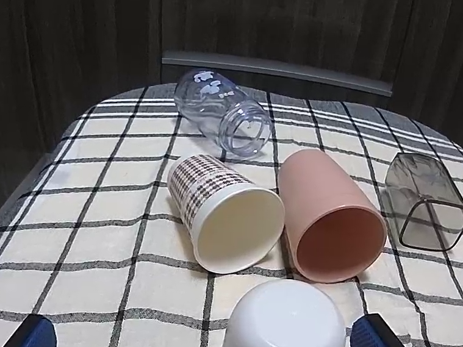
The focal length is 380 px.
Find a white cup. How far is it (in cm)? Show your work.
Pixel: (232, 219)
Opposite edges: (185, 224), (272, 191)
Apparent span = sqrt((272 - 185)^2 + (224 - 191)^2) = 93 px
Actual span: about 6.6 cm
Distance = focal length * actual span / apparent span = 380 * 6.6 / 93 = 27.0 cm
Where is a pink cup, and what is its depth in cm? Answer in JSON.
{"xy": [334, 230], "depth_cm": 29.5}
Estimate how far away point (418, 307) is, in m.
0.265
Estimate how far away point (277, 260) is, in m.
0.302
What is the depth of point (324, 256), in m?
0.291
